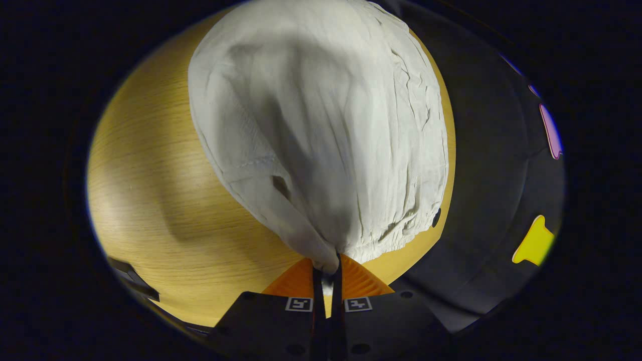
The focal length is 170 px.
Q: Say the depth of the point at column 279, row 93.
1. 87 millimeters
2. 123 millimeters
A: 1
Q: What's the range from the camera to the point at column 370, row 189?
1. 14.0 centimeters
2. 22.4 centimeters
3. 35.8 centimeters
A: 1
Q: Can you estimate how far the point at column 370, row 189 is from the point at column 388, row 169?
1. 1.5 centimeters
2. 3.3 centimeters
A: 2
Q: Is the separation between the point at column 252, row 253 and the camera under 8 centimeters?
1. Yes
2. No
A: 2
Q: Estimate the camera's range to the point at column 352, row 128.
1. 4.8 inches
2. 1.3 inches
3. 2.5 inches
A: 1
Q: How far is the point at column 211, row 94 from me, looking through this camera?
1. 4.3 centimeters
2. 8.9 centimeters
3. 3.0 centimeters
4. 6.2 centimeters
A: 4
